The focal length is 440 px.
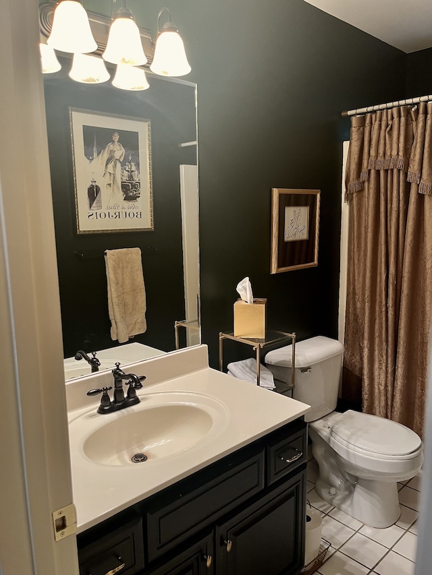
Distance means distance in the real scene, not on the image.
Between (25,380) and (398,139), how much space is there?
2324 mm

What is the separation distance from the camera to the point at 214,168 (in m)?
1.99

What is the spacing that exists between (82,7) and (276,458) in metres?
1.64

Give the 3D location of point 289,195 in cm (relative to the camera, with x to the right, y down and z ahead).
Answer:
(39, -49, 234)

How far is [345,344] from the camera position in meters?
2.79

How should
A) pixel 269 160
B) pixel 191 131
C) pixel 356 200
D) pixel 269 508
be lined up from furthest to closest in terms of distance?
pixel 356 200, pixel 269 160, pixel 191 131, pixel 269 508

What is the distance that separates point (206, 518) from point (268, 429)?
1.07 ft

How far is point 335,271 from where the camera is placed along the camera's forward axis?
279 centimetres

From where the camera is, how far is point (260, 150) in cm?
217

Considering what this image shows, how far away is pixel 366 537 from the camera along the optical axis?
2.09 m

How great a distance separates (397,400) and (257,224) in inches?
51.5

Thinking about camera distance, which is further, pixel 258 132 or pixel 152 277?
pixel 258 132

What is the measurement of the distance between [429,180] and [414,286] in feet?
1.91

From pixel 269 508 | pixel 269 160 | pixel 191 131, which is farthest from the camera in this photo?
pixel 269 160

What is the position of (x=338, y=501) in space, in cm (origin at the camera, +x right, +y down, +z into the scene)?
(64, 111, 230)

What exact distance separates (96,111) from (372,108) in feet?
5.26

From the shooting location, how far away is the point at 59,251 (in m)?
1.52

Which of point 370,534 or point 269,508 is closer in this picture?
point 269,508

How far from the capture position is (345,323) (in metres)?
2.78

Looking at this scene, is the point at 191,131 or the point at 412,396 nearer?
the point at 191,131

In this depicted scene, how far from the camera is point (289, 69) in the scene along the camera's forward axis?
2246mm

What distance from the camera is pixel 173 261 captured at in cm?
186

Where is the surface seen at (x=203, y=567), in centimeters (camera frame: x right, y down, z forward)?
(-4, 84, 132)
